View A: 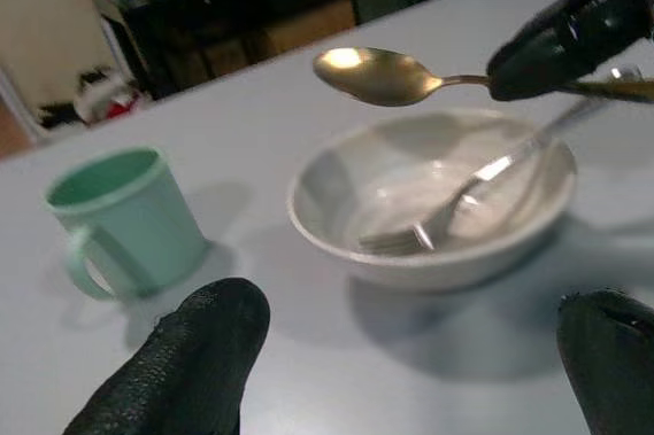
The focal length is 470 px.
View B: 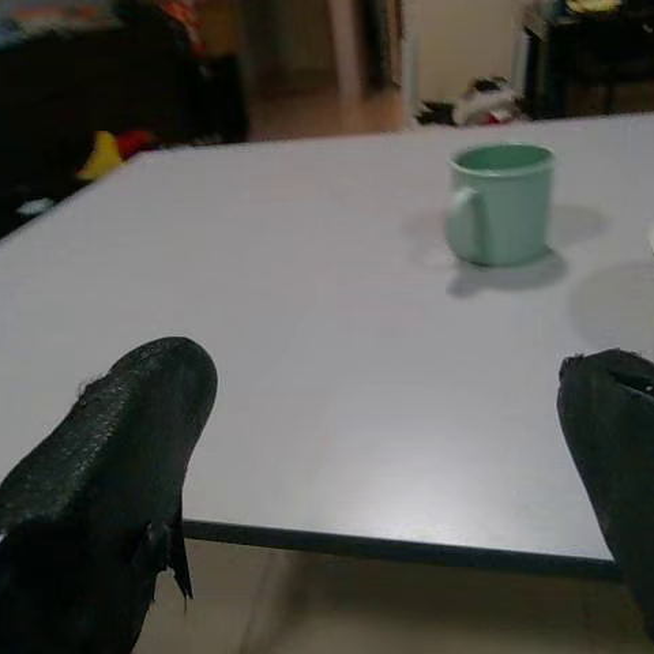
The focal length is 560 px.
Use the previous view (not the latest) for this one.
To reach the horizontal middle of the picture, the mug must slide right.
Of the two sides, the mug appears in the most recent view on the right.
